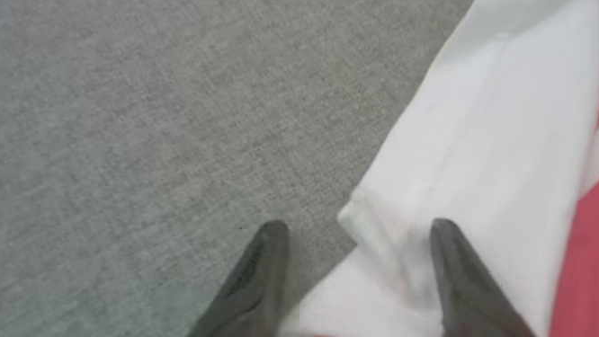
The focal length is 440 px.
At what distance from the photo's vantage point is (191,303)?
100 millimetres

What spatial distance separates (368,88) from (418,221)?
4.3 cm

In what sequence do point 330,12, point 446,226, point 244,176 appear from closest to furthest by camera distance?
point 446,226 < point 244,176 < point 330,12

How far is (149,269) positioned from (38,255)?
0.025m

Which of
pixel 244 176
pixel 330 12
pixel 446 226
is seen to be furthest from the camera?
pixel 330 12

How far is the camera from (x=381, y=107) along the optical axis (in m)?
0.122

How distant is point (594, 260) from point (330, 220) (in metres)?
0.064

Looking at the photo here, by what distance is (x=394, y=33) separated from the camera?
134 mm

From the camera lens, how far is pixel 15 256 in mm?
105

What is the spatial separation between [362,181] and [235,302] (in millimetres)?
46

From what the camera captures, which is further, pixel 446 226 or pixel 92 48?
pixel 92 48

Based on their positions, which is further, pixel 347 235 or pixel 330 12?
pixel 330 12

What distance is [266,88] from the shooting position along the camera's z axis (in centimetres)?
12.5

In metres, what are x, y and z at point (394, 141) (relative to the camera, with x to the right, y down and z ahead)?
(0.025, -0.007, 0.116)

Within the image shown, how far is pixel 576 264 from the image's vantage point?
94 mm

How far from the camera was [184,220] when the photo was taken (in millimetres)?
108

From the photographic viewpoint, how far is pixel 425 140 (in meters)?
0.112

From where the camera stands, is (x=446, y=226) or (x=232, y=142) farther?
(x=232, y=142)

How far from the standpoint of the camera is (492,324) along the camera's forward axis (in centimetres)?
7.0

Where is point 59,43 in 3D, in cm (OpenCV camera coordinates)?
(-6.7, -3.5, 13.4)

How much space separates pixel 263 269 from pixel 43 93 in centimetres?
8.1

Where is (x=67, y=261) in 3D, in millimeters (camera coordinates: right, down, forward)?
(-52, 21, 104)
